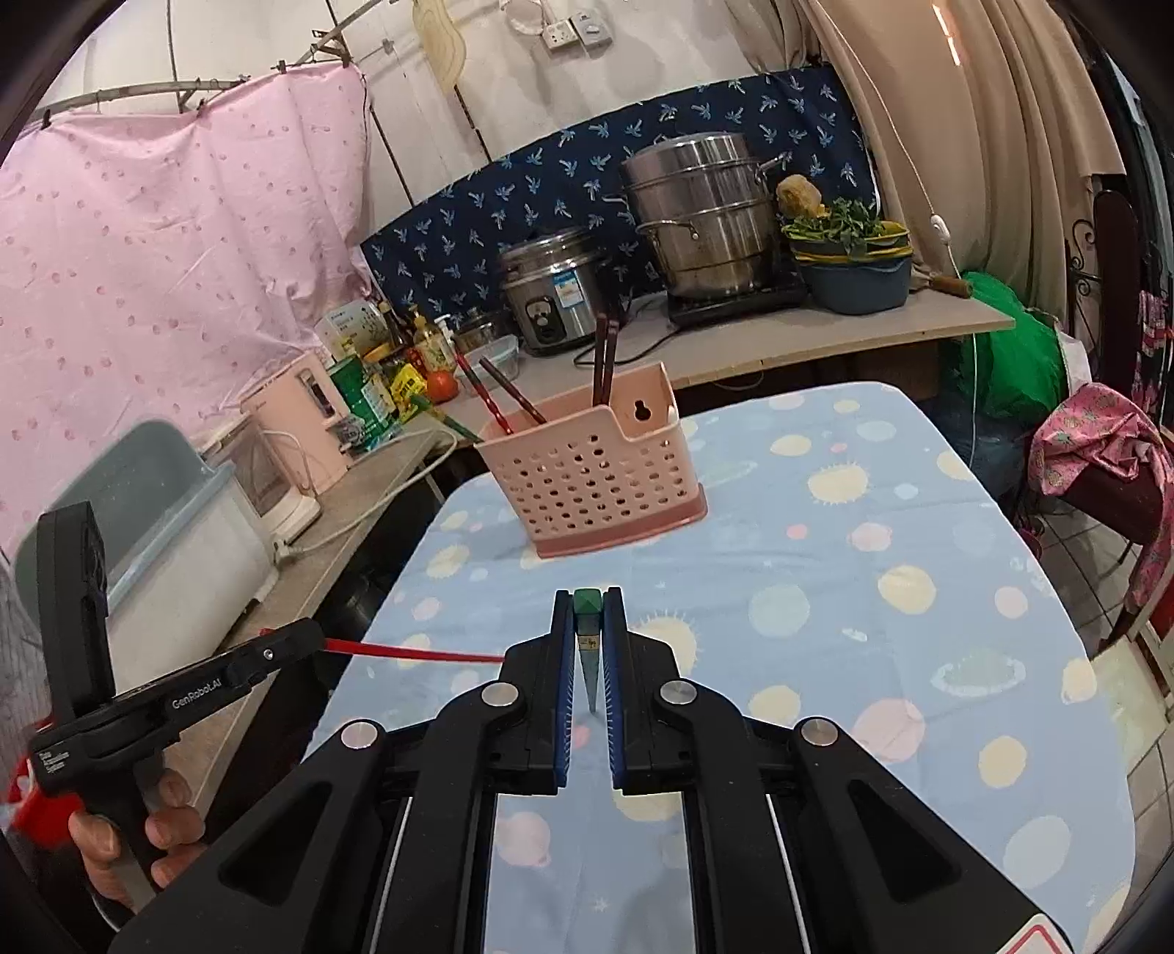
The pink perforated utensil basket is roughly 18.1 cm across.
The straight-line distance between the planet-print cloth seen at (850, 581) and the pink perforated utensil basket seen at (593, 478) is 24.0 cm.
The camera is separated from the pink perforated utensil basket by 41.5 cm.
